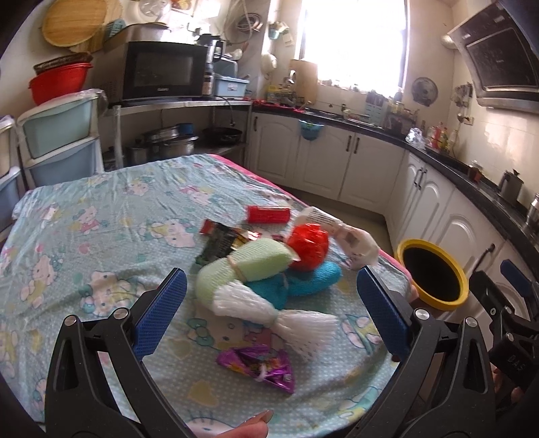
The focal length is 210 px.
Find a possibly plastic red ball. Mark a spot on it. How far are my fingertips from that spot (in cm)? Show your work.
Where the fingertips would meet: pixel (269, 268), depth: about 13.1 cm
Possibly plastic red ball: pixel (308, 247), depth: about 25.9 cm
Forward = object depth - fingertip depth = 25.9 - 13.1 = 12.8 cm
Right of the fingertips: about 5.0 cm
Down from the fingertips: about 0.7 cm
Straight-line distance = sqrt(forward^2 + right^2 + down^2) = sqrt(12.8^2 + 5.0^2 + 0.7^2) = 13.8 cm
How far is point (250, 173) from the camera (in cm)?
66.0
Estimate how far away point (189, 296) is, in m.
0.249
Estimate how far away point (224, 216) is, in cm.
42.9
